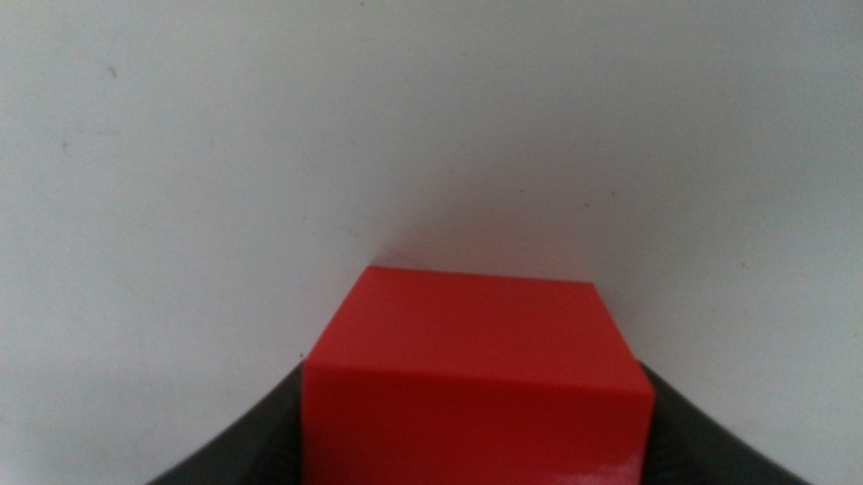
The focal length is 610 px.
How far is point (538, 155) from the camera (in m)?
0.12
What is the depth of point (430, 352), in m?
0.09
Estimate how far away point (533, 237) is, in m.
0.13
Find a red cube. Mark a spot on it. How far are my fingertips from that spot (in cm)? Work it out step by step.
Where the fingertips would meet: at (460, 409), depth ≈ 11.9 cm
Red cube: at (478, 385), depth ≈ 8.6 cm
Forward = object depth - fingertip depth = 8.6 - 11.9 = -3.3 cm
Right of the fingertips ≈ 0.1 cm
Down from the fingertips ≈ -1.2 cm
Straight-line distance = √(forward² + right² + down²) = √((-3.3)² + 0.1² + (-1.2)²) = 3.5 cm
